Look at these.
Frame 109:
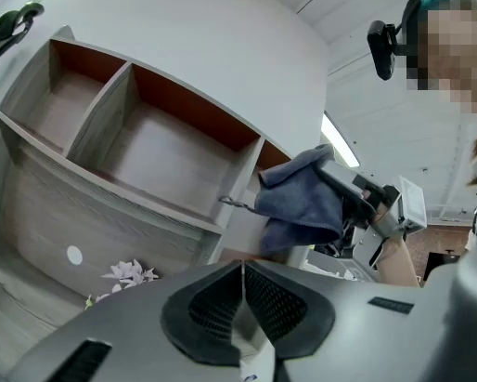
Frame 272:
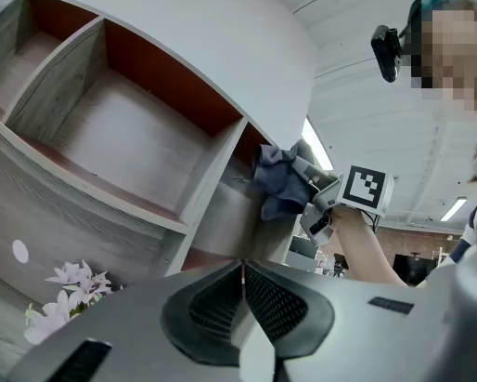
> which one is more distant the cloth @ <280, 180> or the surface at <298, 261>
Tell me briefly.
The surface at <298, 261> is the farther one.
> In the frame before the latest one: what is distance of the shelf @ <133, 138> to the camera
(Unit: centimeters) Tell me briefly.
About 28.5 centimeters.
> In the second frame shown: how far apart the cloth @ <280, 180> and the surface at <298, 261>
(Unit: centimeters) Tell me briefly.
Somewhere around 226.9 centimeters.
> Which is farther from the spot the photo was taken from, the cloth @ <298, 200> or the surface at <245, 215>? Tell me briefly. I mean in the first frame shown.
I think the surface at <245, 215>.
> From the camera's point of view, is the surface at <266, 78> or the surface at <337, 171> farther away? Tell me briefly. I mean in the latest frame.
The surface at <337, 171> is further away.
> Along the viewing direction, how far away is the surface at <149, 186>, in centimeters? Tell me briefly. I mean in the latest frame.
Estimated at 25.9 centimeters.
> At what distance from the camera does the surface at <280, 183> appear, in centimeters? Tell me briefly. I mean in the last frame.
Close to 28.4 centimeters.
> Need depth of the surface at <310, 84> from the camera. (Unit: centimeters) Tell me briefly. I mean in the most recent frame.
Estimated at 68.4 centimeters.
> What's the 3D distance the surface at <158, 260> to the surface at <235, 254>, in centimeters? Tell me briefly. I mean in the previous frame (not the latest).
Looks like 21.2 centimeters.
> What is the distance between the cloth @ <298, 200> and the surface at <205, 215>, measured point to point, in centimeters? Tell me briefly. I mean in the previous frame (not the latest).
Close to 25.3 centimeters.
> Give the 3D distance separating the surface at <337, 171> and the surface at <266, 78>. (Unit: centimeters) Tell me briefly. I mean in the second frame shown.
Straight line: 292.8 centimeters.
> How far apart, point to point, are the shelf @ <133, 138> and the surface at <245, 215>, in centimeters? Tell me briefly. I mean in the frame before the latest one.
roughly 36.3 centimeters
